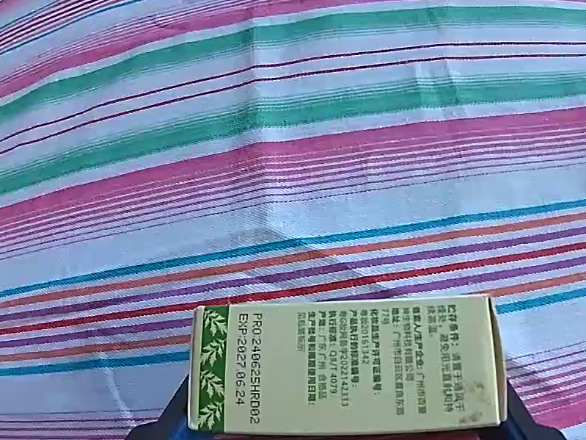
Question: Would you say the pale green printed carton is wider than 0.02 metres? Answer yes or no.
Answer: yes

